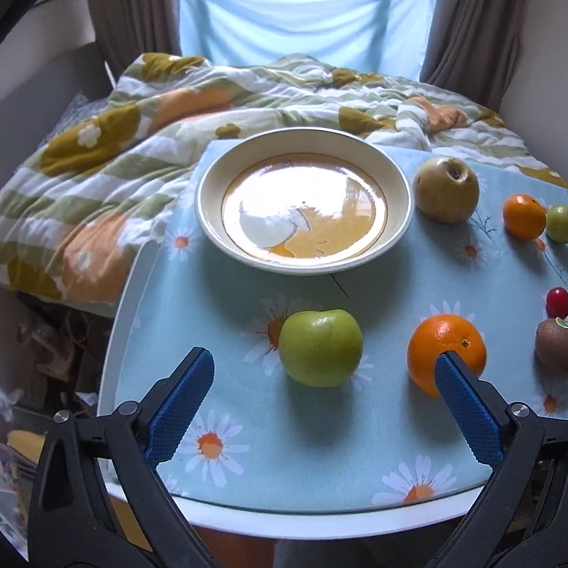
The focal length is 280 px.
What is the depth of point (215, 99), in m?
0.660
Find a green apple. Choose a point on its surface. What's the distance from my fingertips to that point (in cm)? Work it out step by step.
Where the fingertips would meet: at (324, 345), depth ~ 13.1 cm
Green apple: at (318, 344), depth ~ 14.8 cm
Forward = object depth - fingertip depth = 14.8 - 13.1 = 1.7 cm
Right of the fingertips ~ -0.3 cm
Down from the fingertips ~ 0.4 cm
Total distance = sqrt(forward**2 + right**2 + down**2) = sqrt(1.7**2 + (-0.3)**2 + 0.4**2) = 1.8 cm
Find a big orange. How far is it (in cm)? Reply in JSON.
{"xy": [440, 334], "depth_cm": 16.2}
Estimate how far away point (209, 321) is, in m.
0.197
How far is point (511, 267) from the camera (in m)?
0.251
